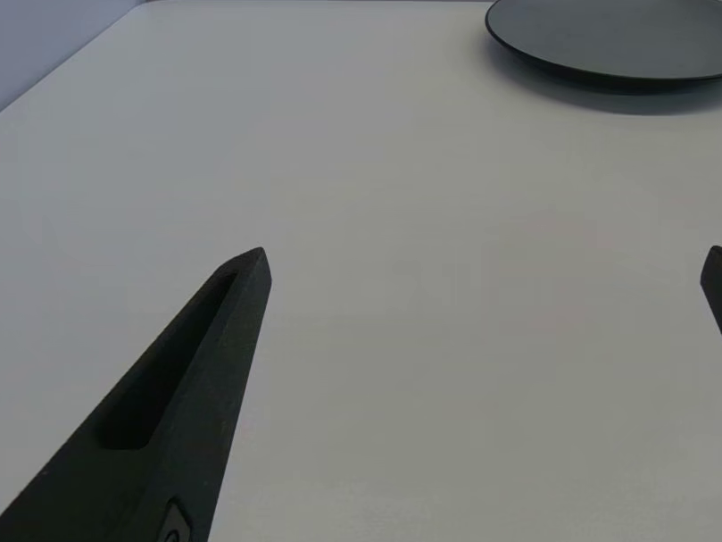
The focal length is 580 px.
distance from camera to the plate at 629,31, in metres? ~0.470 metres
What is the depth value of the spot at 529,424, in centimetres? ~20.0 centimetres
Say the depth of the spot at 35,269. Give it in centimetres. ~30.0 centimetres
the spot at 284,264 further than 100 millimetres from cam Yes
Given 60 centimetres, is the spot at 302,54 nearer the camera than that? Yes
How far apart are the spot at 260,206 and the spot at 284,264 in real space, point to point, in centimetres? ~5.5 centimetres
